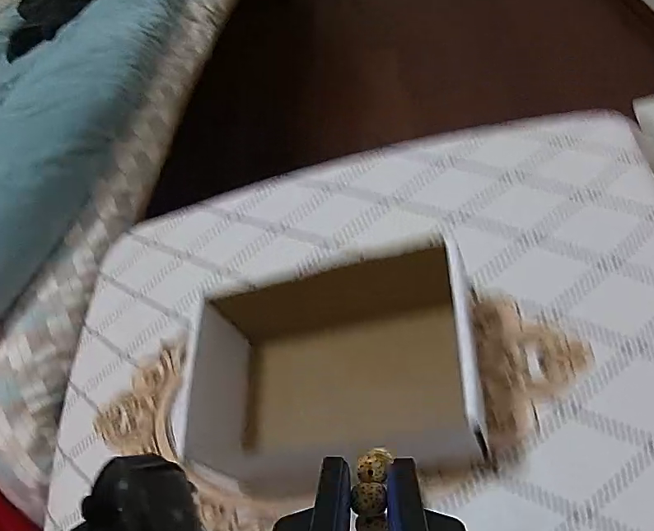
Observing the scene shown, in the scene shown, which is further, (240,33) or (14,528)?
(240,33)

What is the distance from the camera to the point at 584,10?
1.253m

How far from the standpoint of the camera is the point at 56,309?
21.27 inches

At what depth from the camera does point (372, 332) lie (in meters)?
0.361

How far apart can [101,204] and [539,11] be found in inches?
52.81

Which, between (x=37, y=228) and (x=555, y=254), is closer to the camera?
(x=555, y=254)

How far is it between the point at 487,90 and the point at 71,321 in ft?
3.429

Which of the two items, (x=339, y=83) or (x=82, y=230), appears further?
(x=339, y=83)

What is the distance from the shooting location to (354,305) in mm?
355

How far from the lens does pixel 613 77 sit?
104.9 centimetres

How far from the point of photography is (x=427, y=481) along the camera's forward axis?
286 mm

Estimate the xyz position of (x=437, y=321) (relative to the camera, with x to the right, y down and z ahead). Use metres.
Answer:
(0.077, 0.038, 0.345)

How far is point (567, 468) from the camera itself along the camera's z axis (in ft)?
0.844

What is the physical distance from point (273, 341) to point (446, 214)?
6.69 inches

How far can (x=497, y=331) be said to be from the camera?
1.072 feet

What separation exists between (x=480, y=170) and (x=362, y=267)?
0.165 metres

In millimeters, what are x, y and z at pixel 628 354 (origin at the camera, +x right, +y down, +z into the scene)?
(192, 52, 281)
